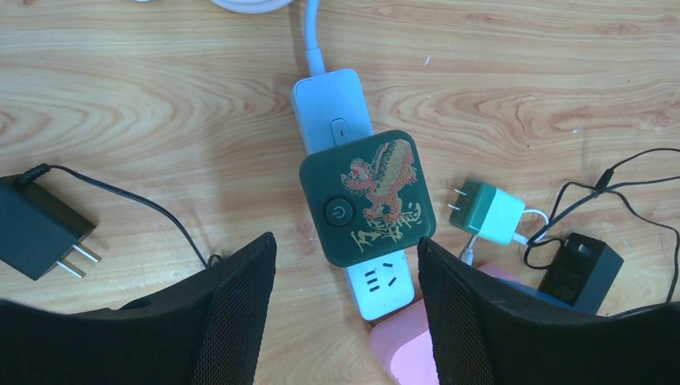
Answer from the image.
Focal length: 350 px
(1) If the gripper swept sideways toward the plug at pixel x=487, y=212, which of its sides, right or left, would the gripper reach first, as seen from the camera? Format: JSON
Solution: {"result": "left"}
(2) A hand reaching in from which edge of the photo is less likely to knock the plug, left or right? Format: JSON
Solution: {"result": "left"}
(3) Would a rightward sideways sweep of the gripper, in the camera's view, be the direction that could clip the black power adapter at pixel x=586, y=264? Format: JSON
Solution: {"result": "yes"}
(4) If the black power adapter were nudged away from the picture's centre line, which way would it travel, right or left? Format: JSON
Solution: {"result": "right"}
